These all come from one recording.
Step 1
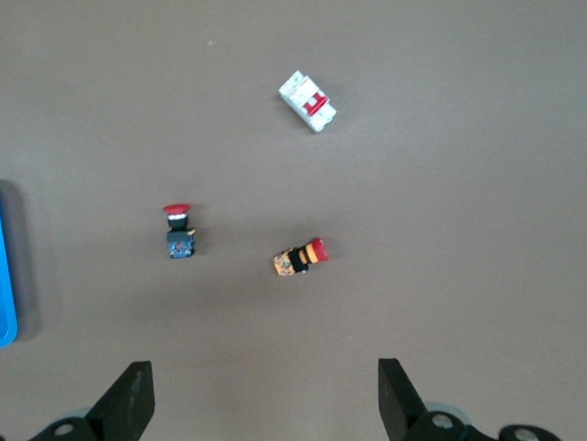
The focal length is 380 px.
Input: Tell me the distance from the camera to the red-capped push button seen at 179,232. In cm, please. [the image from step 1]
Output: I'd estimate 55.7 cm.
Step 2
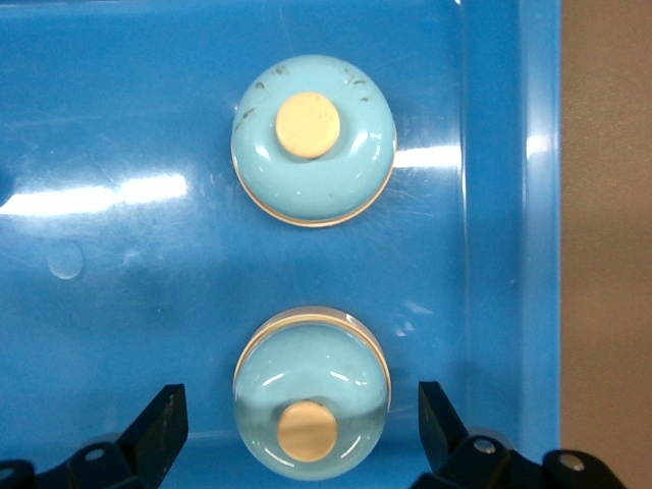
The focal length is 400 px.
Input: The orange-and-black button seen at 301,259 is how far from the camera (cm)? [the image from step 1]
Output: It's roughly 56.3 cm from the lens.
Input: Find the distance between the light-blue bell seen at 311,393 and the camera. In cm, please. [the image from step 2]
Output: Somewhere near 13.1 cm.
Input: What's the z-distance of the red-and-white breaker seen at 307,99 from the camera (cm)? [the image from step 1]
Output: The depth is 49.5 cm.
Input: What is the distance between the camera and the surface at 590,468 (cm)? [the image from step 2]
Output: It's roughly 9.3 cm from the lens.
